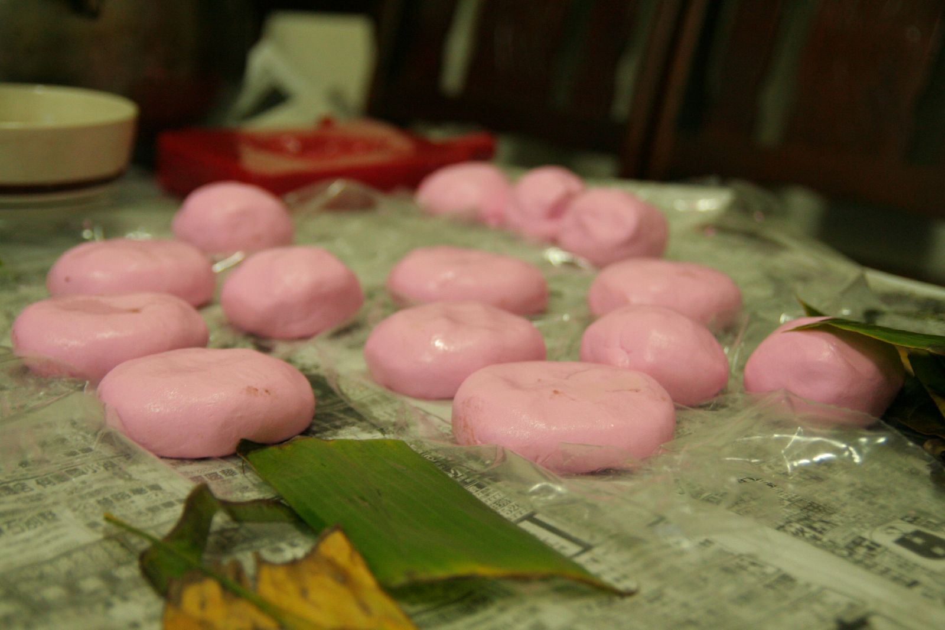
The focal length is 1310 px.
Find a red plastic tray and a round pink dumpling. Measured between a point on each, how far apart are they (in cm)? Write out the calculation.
Red plastic tray: at (310, 154), depth ≈ 68.9 cm
Round pink dumpling: at (564, 412), depth ≈ 38.3 cm
Difference in the image plane ≈ 15.9 cm
Depth difference = 68.9 - 38.3 = 30.6 cm
Total distance = √(difference in the image plane² + depth difference²) = √(15.9² + 30.6²) = 34.5 cm
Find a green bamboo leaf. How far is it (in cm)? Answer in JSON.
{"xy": [404, 511], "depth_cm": 35.3}
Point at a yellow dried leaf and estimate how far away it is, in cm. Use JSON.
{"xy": [288, 595], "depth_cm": 31.8}
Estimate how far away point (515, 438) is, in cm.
38.0
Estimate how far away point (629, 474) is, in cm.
37.9
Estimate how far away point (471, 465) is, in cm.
38.3
